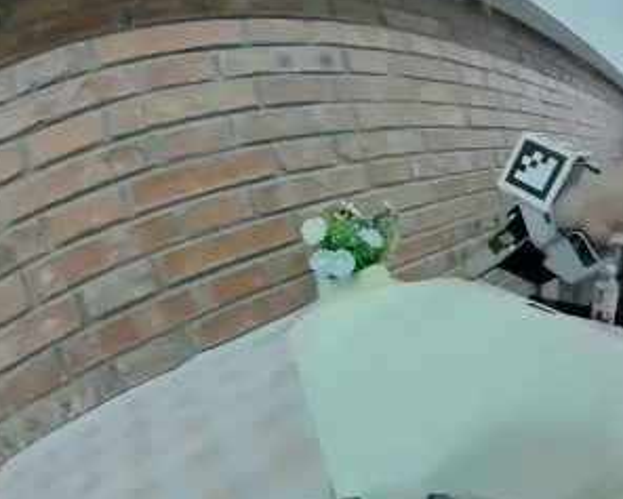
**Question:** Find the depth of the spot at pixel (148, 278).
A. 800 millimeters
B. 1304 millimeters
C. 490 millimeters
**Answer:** C.

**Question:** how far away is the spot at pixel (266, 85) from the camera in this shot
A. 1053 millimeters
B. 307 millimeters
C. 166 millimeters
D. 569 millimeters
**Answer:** D.

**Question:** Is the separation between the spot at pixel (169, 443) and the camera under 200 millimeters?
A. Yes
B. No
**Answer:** B.

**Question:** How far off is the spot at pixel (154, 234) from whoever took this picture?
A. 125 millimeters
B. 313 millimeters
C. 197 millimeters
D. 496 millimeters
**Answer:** D.

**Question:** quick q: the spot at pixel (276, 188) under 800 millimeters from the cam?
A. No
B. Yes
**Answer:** B.

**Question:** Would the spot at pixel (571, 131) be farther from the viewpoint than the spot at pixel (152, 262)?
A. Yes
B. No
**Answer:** A.

